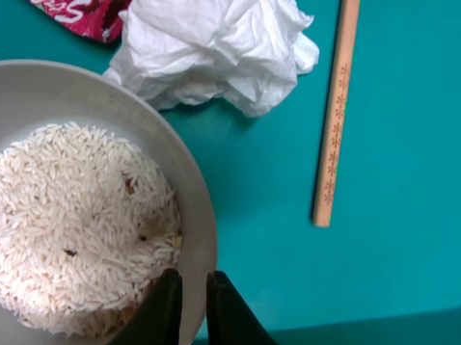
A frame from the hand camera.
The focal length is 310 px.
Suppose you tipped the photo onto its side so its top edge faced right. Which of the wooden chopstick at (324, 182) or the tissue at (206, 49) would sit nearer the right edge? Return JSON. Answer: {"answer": "the tissue"}
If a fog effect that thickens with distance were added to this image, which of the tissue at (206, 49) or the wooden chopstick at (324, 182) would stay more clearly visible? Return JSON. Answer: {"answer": "the tissue"}
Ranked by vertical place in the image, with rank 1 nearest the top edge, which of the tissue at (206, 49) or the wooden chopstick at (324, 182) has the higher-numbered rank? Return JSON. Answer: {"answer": "the wooden chopstick"}
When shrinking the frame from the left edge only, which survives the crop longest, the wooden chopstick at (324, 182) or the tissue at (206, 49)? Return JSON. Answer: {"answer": "the wooden chopstick"}
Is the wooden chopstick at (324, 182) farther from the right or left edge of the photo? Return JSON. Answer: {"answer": "left"}
